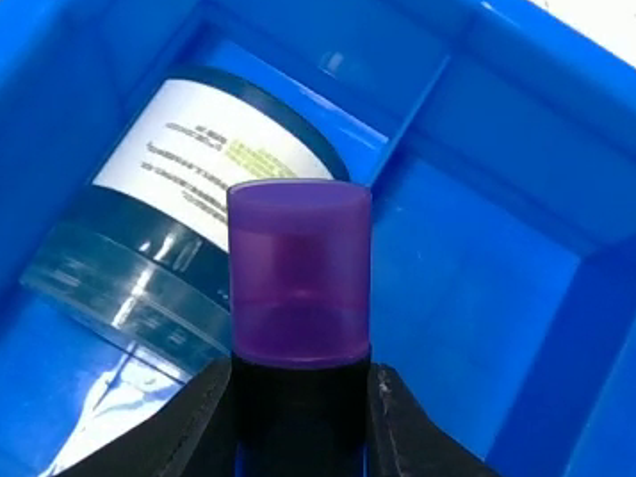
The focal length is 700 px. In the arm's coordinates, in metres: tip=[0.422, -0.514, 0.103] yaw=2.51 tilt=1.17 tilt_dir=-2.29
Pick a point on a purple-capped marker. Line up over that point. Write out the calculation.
Purple-capped marker: pixel (300, 232)
Going straight down, the gripper lands at: (303, 379)
Error right in the image: about -0.007 m
Error up in the image: about 0.018 m
Image right, in the arm's axes = (cos(yaw), sin(yaw)) = (cos(2.51), sin(2.51)) = (-0.807, 0.590)
Image up, in the arm's axes = (-sin(yaw), cos(yaw)) = (-0.590, -0.807)
Move = error right * image right + error up * image up = -0.007 * (-0.807, 0.590) + 0.018 * (-0.590, -0.807) = (-0.005, -0.019) m
Goal = tip + move = (0.422, -0.514) + (-0.005, -0.019) = (0.417, -0.533) m
Length of the move = sqrt((-0.005)^2 + (-0.019)^2) = 0.01965 m
Lined up before the move (within 0.02 m)? 0.01965 < 0.02, so yes
